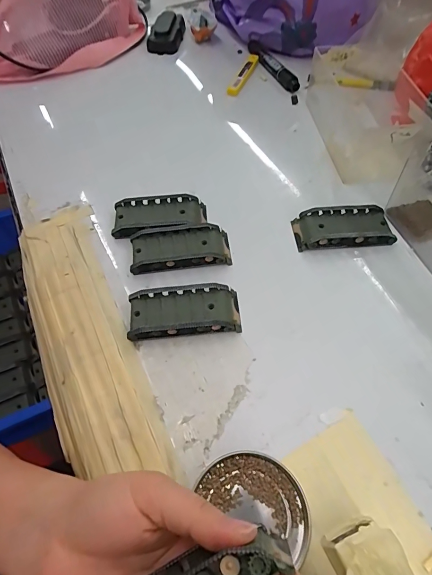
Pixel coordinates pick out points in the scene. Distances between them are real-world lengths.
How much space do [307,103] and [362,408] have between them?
41.7 cm

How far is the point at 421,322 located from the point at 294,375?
0.430 ft

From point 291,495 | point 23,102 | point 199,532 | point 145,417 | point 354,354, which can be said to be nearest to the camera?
point 199,532

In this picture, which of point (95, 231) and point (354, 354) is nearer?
point (354, 354)

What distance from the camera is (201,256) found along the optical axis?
34.5 centimetres

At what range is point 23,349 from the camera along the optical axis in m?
0.559

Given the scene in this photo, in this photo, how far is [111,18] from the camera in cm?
58.0

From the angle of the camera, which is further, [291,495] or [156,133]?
[156,133]

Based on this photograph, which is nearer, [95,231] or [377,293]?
[377,293]

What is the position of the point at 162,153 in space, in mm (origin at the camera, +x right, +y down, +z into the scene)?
(-123, -308, 824)

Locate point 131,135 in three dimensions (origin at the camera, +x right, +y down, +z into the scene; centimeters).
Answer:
(-18.0, -32.4, 76.8)

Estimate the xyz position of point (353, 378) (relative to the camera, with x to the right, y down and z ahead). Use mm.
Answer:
(115, 77, 302)

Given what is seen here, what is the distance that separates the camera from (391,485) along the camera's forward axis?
10.03 inches

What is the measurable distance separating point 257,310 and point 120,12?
0.570 meters

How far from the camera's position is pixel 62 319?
32.4 cm

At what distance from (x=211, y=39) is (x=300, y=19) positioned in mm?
161

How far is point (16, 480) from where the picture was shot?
0.239 metres

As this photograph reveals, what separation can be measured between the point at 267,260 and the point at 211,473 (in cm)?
20.3

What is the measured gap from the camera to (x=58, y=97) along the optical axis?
23.59 inches

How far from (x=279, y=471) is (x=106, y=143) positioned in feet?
2.308

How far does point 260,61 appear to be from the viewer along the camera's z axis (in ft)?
1.827

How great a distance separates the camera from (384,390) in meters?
0.294

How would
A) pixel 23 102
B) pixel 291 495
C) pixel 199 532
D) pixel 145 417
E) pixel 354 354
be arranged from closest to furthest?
pixel 199 532
pixel 291 495
pixel 145 417
pixel 354 354
pixel 23 102
